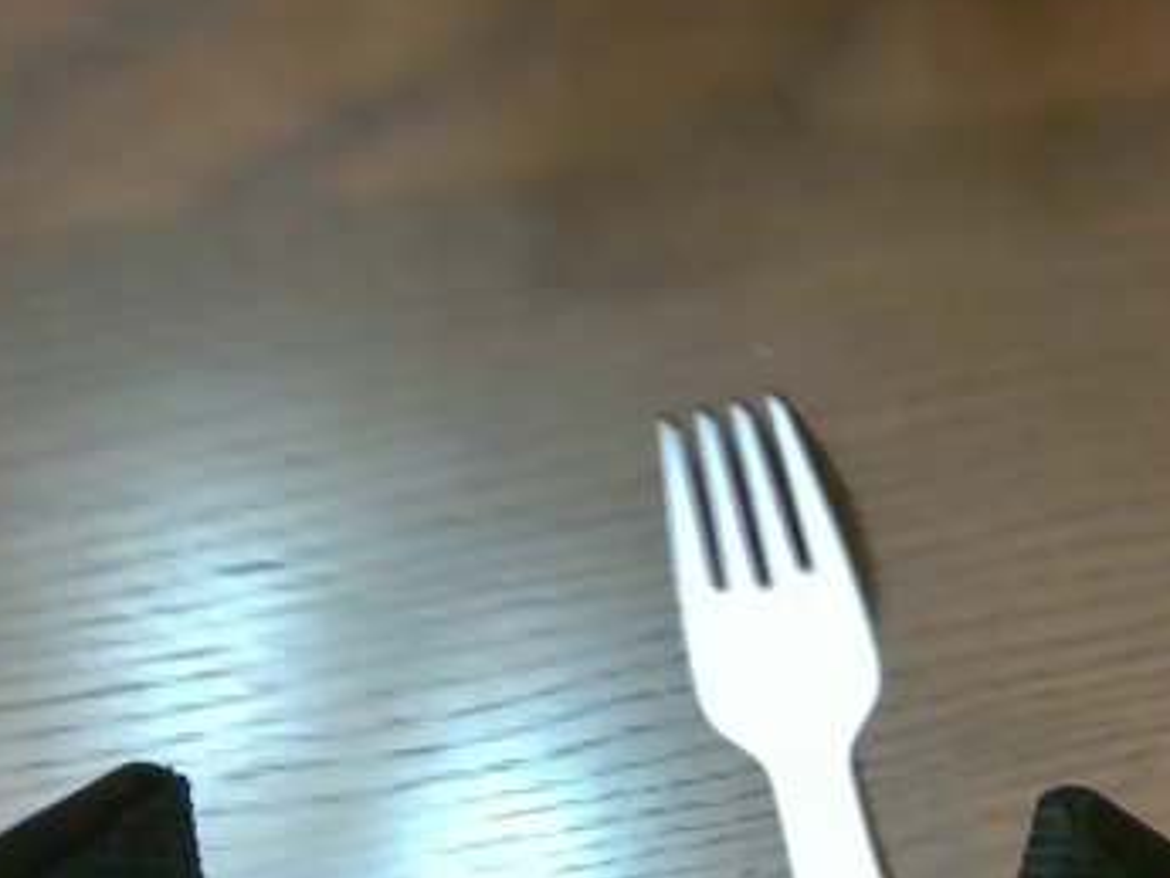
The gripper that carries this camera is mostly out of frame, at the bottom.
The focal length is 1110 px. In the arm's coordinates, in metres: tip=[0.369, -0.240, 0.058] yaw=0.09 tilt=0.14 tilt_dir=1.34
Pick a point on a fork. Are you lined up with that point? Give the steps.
Fork: pixel (771, 611)
Where the gripper would land: (580, 559)
Error right in the image ≈ 0.028 m
Error up in the image ≈ -0.006 m
Image right, in the arm's axes = (cos(yaw), sin(yaw)) = (cos(0.09), sin(0.09)) = (0.996, 0.090)
Image up, in the arm's axes = (-sin(yaw), cos(yaw)) = (-0.090, 0.996)
Move = error right * image right + error up * image up = 0.028 * (0.996, 0.090) + (-0.006) * (-0.090, 0.996) = (0.028, -0.003) m
Target = tip + move = (0.369, -0.240) + (0.028, -0.003) = (0.397, -0.243) m
Distance to move = sqrt(0.028^2 + (-0.003)^2) = 0.028 m
Lined up (within 0.02 m)? 0.028 >= 0.02, so no
